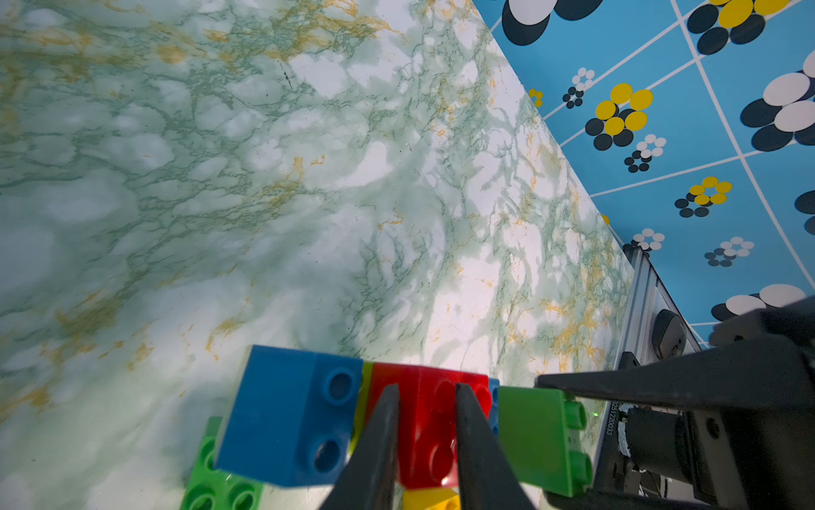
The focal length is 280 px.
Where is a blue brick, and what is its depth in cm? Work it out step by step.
Location: (284, 436)
Endpoints: (231, 406), (352, 428)
Apparent size = √((352 - 231)² + (428 - 406)²) = 123 px
Real size ≈ 3.8 cm
Distance = focal length × real size / apparent size = 280 × 3.8 / 123 = 8.7 cm
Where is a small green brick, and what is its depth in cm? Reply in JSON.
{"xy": [216, 489], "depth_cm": 12.7}
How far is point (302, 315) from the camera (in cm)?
19.8
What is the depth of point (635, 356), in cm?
41.2
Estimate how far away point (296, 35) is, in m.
0.246
